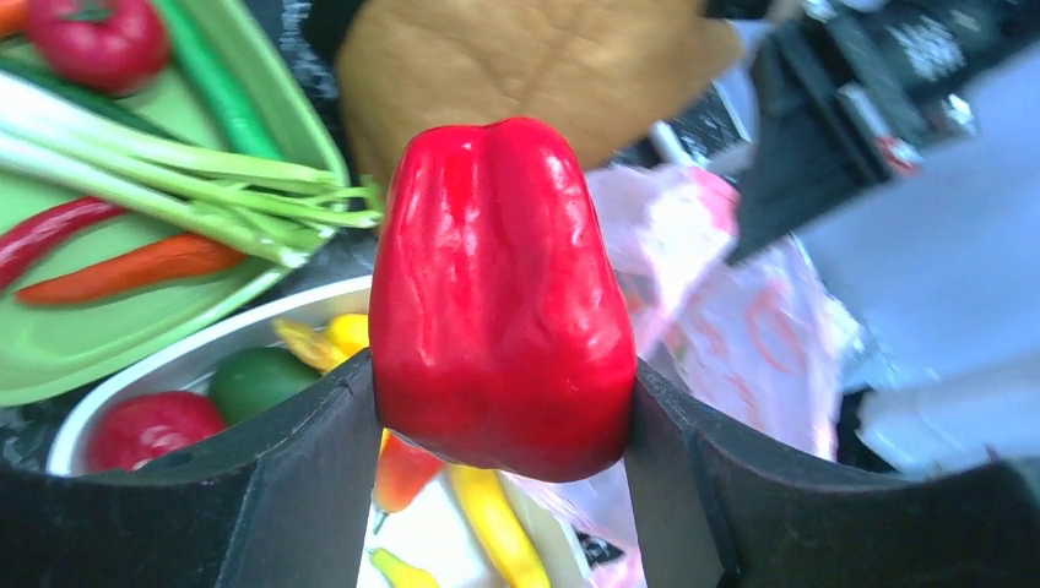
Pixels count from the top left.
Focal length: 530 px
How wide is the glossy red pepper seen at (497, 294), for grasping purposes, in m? roughly 0.059 m
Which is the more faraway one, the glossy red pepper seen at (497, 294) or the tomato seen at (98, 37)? the tomato
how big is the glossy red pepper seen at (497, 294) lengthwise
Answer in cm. roughly 8.5 cm
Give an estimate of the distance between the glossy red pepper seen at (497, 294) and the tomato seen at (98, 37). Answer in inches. roughly 15.9 in
